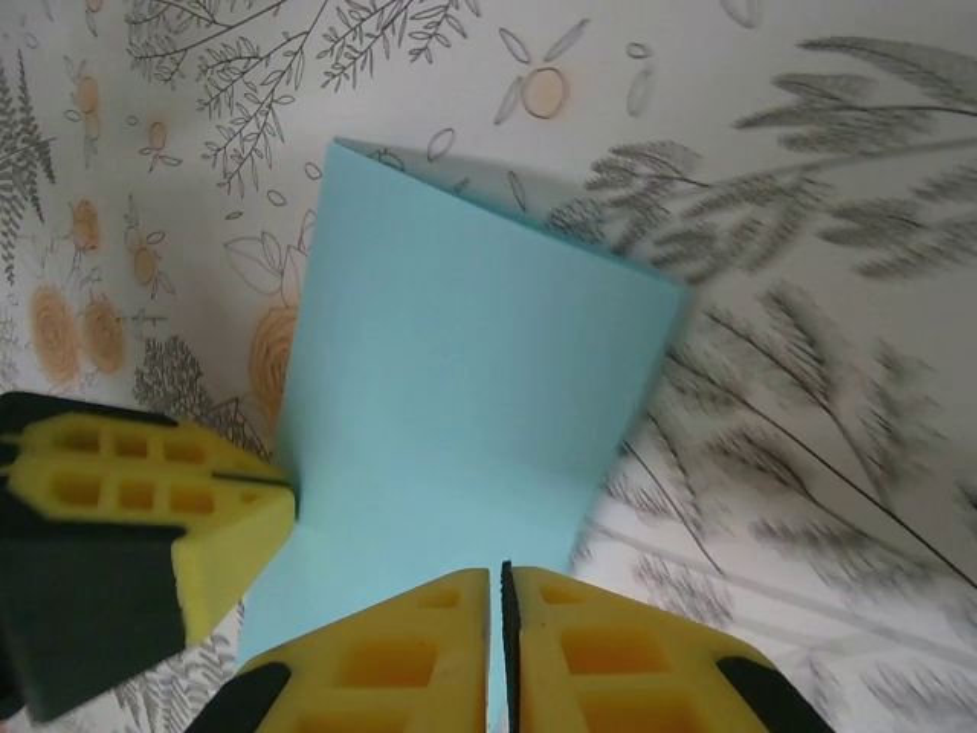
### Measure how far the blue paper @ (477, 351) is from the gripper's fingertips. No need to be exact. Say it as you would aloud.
Fifty-three millimetres

